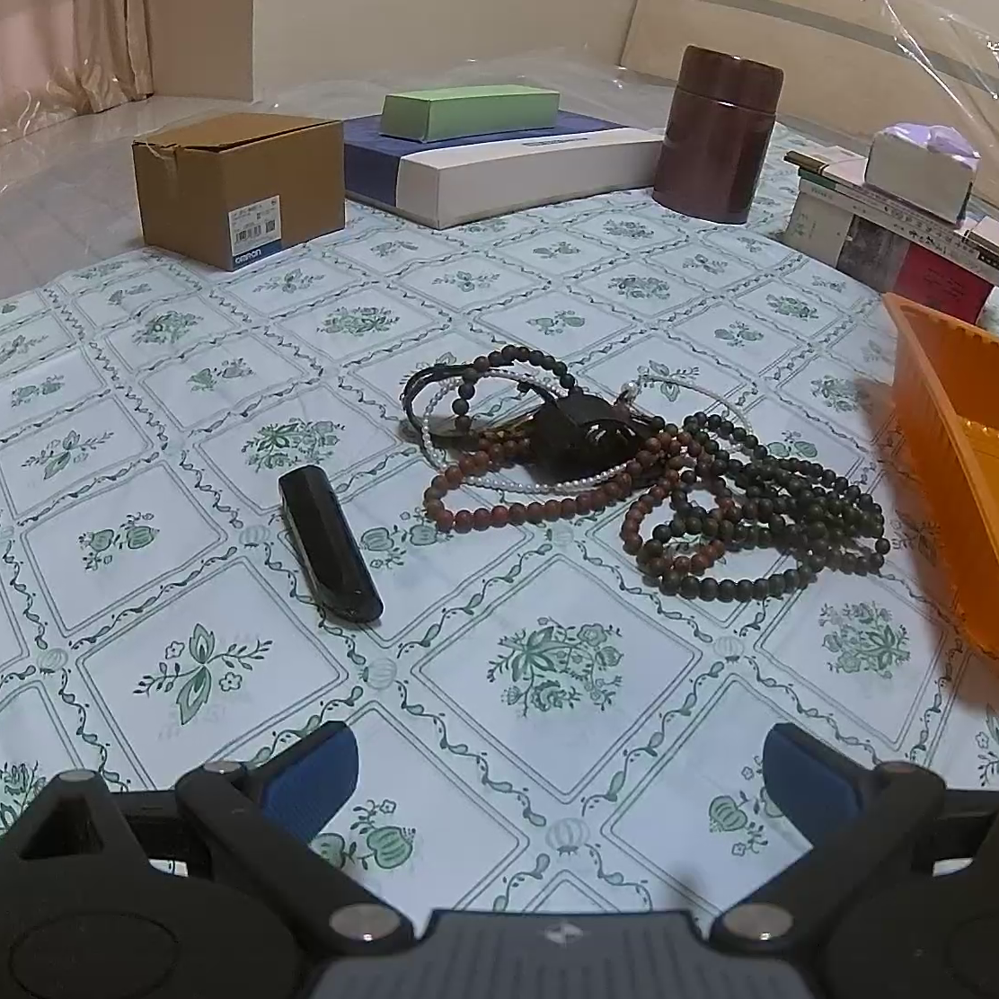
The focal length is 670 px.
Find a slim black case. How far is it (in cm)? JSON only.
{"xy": [327, 545], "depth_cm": 24.0}
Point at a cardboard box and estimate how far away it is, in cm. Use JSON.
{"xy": [237, 201], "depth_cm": 39.6}
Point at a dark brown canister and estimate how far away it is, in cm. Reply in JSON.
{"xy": [718, 133], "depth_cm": 56.2}
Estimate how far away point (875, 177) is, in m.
0.488
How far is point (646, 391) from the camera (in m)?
0.369
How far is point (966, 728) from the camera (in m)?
0.240
